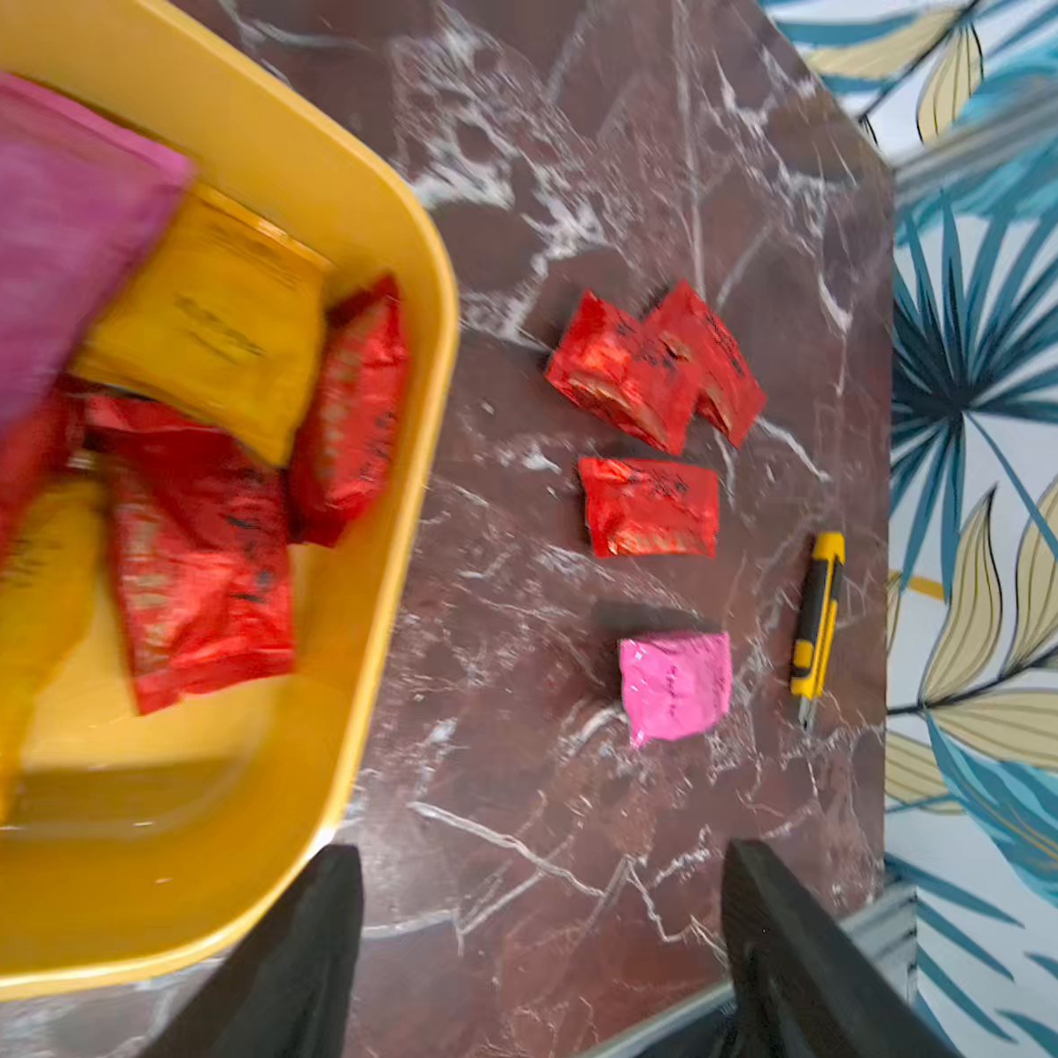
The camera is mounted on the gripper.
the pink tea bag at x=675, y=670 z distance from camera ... 34 centimeters
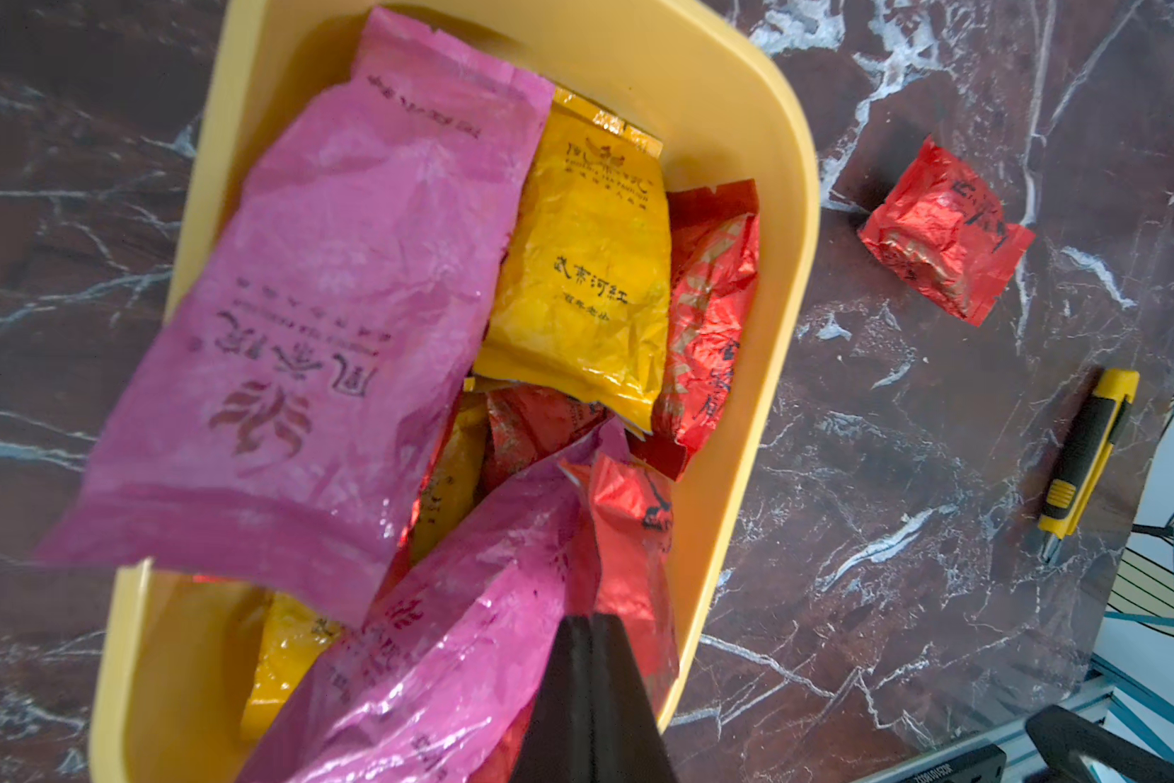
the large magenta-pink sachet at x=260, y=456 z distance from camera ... 9 centimeters
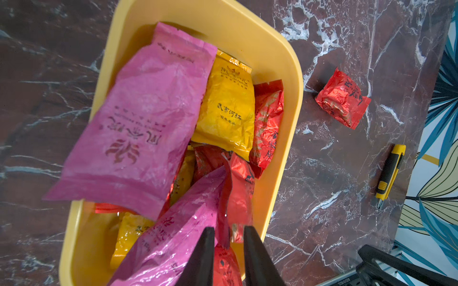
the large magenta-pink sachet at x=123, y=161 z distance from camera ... 9 centimeters
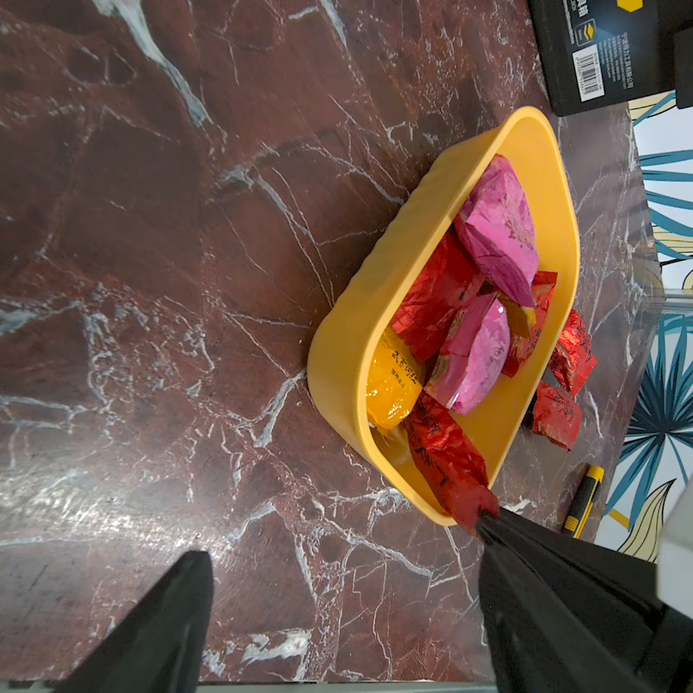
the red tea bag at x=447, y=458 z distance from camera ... 22 centimeters
